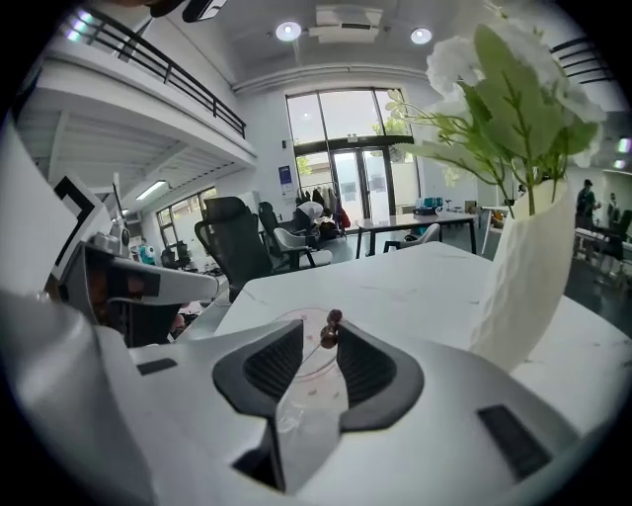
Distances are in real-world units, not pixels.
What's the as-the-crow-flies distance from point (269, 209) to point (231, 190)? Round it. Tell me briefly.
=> Looks like 2.6 m.
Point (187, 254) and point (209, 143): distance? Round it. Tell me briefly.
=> Approximately 4.0 m.
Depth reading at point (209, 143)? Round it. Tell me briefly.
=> It's 1.7 m away.
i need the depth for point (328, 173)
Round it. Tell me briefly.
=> Depth: 3.7 m.
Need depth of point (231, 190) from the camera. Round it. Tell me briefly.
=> 3.6 m or so.
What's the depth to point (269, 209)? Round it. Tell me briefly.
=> 1.9 m, roughly.
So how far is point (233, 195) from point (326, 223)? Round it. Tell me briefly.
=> That's roughly 2.7 m.
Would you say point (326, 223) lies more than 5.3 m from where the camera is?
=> No
